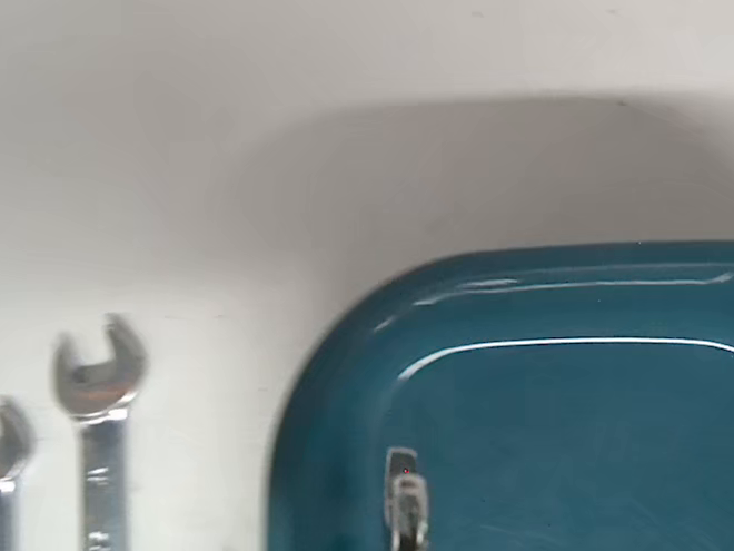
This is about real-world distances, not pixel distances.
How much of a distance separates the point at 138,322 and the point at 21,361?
37 millimetres

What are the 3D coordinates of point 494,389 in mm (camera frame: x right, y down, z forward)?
(38, 32, 218)

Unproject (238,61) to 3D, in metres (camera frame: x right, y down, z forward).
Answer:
(-0.039, -0.062, 0.237)

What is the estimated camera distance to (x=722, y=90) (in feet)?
0.732

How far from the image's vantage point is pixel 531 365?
0.218 metres

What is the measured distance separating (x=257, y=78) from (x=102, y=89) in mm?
49

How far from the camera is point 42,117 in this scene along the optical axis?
0.790ft

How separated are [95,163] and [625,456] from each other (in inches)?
7.13

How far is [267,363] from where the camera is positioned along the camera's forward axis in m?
0.227

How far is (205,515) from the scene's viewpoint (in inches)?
8.83

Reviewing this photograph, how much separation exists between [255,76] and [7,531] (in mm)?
149

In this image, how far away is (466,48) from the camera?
0.760 feet

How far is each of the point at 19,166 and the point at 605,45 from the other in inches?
7.27

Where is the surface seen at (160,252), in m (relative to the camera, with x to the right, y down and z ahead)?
(-0.062, -0.006, 0.233)

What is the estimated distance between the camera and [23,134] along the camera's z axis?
241 mm

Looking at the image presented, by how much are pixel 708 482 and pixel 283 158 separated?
15.5cm

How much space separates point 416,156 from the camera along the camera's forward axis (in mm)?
229

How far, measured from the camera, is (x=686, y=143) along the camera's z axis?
0.730 feet
